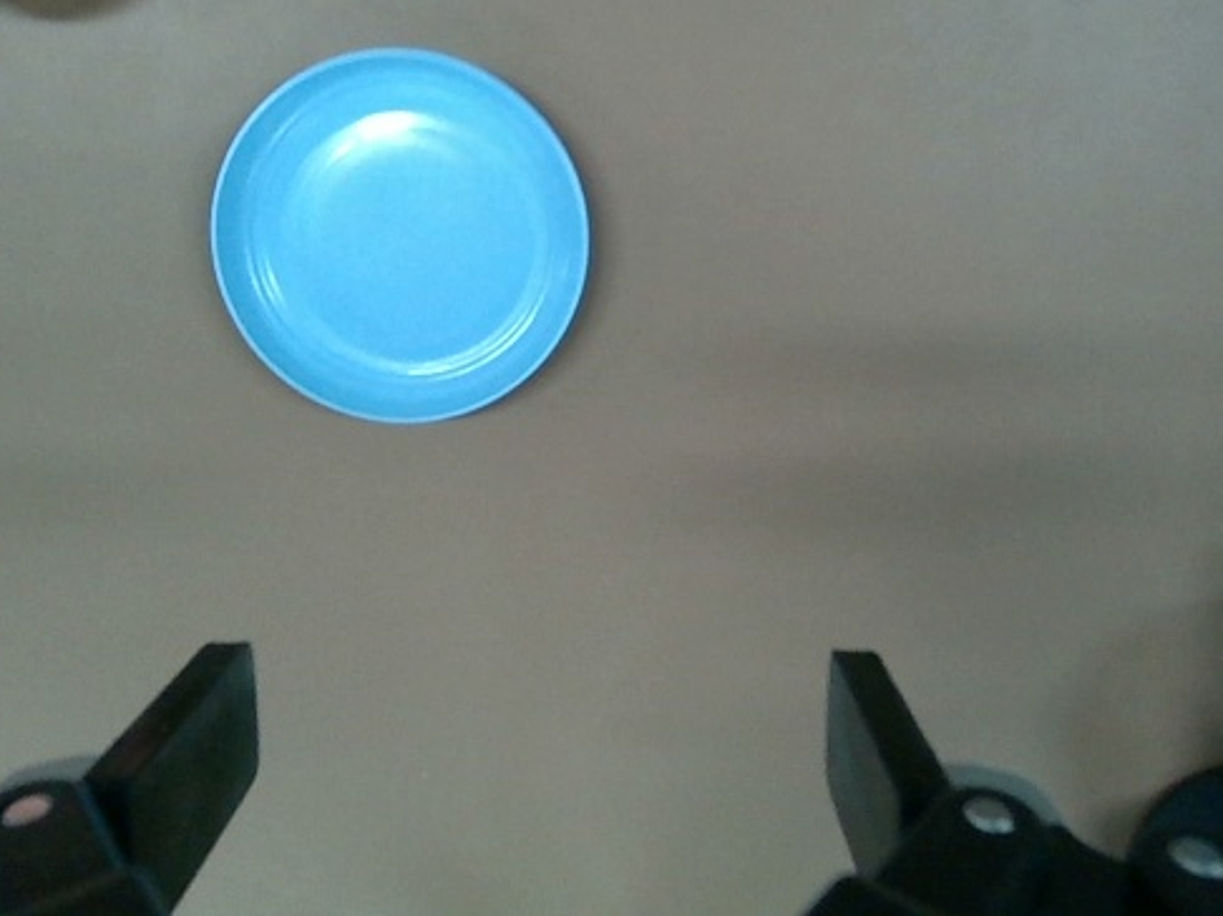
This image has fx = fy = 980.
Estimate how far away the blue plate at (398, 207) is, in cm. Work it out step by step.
Real span ~ 19.8 cm
Edge pixels: (212, 235), (587, 235)
Apparent span = 587 - 212 = 375 px
Distance = focal length * real span / apparent span = 980 * 19.8 / 375 = 51.7 cm
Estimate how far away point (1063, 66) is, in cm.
53.4
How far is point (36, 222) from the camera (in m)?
0.526
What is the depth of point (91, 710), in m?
0.579
